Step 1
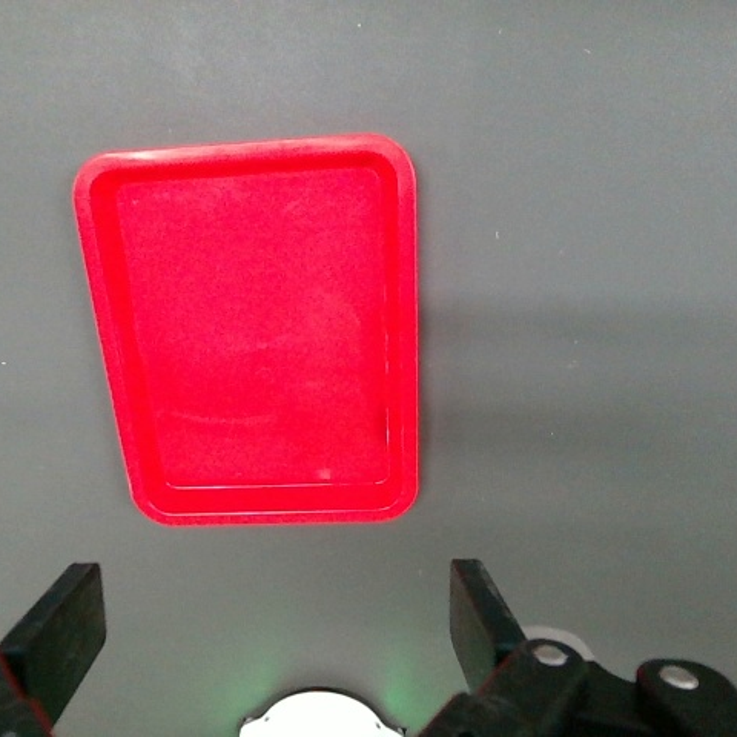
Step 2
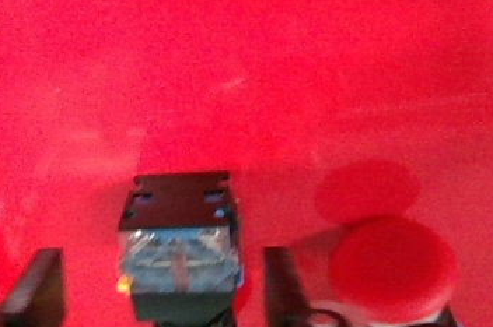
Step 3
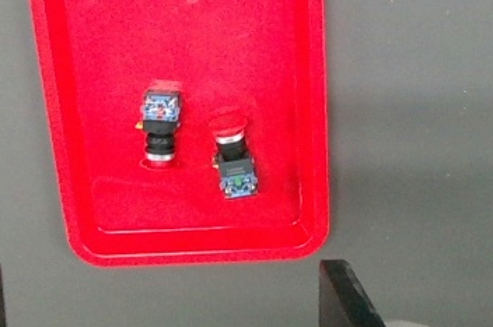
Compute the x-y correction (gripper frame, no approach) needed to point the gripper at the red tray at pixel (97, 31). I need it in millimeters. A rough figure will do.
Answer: Left: 88 mm, up: 89 mm.
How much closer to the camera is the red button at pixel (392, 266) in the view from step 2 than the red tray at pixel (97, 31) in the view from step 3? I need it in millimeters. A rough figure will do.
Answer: 360 mm.
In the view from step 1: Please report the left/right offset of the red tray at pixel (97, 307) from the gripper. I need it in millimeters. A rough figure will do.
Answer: Left: 172 mm.
